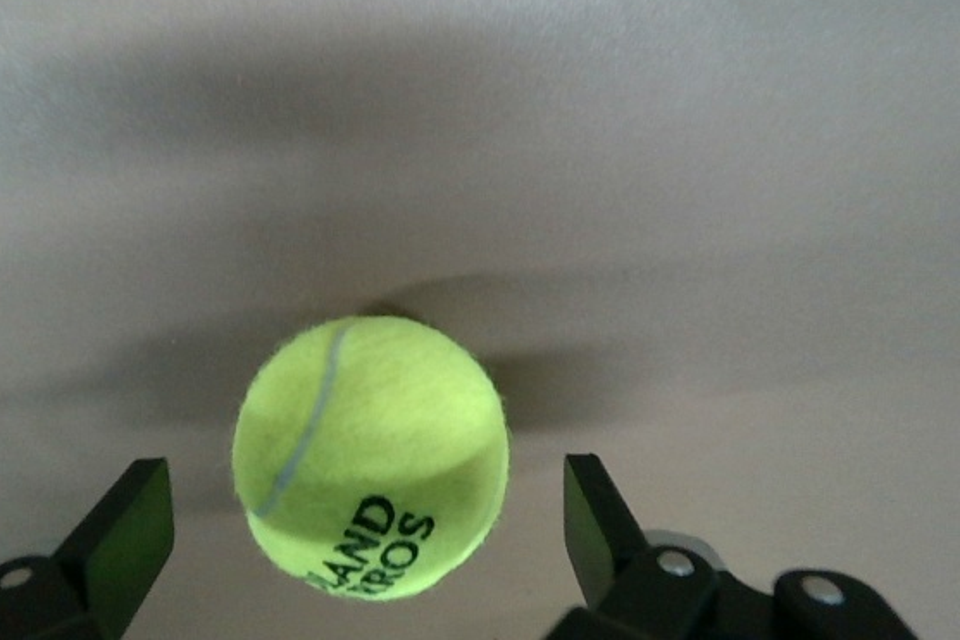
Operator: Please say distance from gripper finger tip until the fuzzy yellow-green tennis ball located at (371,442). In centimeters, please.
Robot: 2.2
